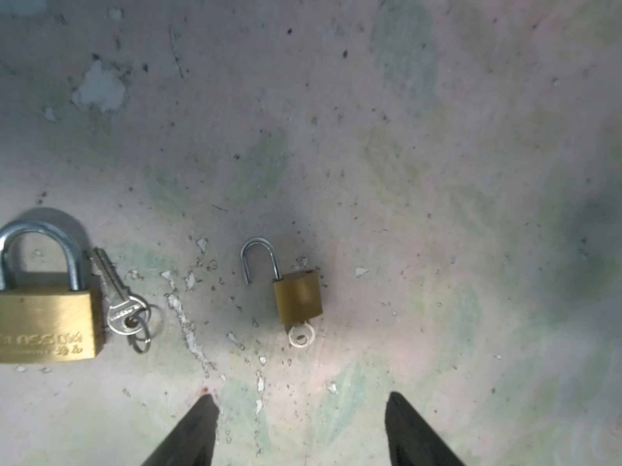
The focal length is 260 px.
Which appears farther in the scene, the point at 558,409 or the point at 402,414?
the point at 558,409

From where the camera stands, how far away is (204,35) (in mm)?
104

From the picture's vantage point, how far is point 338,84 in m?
0.119

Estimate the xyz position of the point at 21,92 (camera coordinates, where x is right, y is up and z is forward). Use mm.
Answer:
(-102, 46, 91)

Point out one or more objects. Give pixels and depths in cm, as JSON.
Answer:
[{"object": "key", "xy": [302, 334], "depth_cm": 13.0}, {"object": "large shut brass padlock", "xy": [40, 318], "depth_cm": 9.1}, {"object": "small brass padlock", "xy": [297, 298], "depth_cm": 11.7}]

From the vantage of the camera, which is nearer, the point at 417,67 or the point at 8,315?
the point at 8,315

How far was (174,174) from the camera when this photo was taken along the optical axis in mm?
107

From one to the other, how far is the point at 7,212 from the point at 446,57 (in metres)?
0.192

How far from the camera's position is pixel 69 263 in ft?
0.316

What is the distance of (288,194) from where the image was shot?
0.120m

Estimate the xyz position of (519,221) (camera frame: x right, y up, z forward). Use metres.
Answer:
(0.118, 0.005, 0.155)

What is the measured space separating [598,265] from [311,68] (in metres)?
0.211

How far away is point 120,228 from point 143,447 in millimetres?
101

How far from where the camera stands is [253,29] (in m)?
0.108

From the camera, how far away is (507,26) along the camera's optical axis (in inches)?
5.38

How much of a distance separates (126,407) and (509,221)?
21.7 centimetres

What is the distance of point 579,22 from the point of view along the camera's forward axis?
146 millimetres

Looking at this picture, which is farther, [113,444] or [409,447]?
[113,444]
